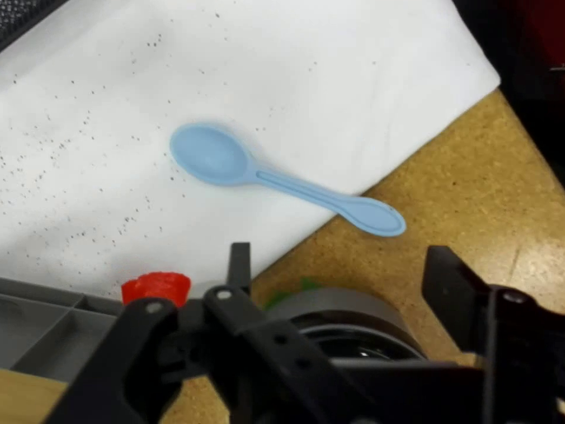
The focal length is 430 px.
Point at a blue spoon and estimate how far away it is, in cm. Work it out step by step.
Pixel: (215, 155)
Opposite edges: (171, 135), (389, 237)
Span in pixels = sqrt((389 - 171)**2 + (237 - 135)**2) = 241 px
Real span ~ 14.2 cm
Distance = focal length * real span / span in pixels = 430 * 14.2 / 241 = 25.3 cm
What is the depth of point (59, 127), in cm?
26.9
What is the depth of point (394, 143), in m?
0.250
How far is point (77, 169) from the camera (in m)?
0.273
